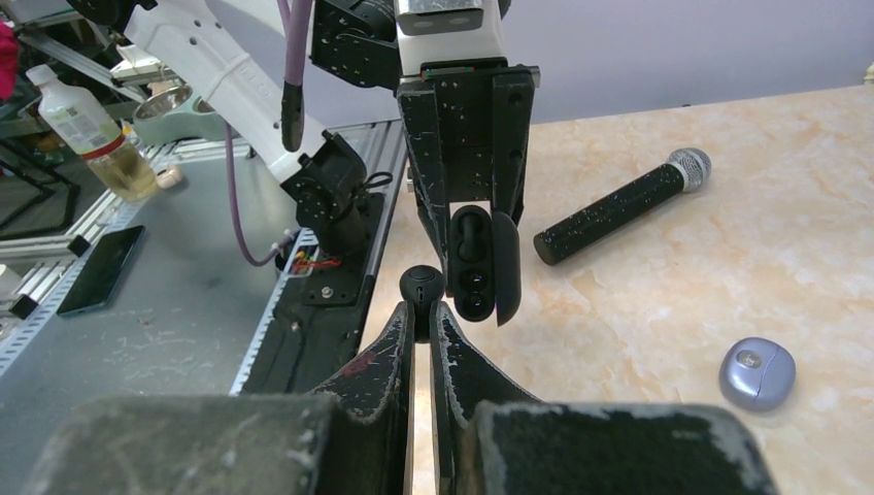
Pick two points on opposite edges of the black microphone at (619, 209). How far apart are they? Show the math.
Real size ≈ 22.8 cm
Opposite edges: (541, 257), (708, 156)
Size in the image = √((708 − 541)² + (257 − 156)²) = 195 px
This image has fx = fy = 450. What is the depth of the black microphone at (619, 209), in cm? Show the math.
Depth = focal length × real size / size in the image = 450 × 22.8 / 195 = 52.6 cm
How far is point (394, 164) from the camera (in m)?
0.712
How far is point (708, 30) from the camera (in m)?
0.641
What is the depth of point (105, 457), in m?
0.031
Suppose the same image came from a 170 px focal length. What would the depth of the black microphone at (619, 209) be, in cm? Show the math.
Depth = focal length × real size / size in the image = 170 × 22.8 / 195 = 19.9 cm
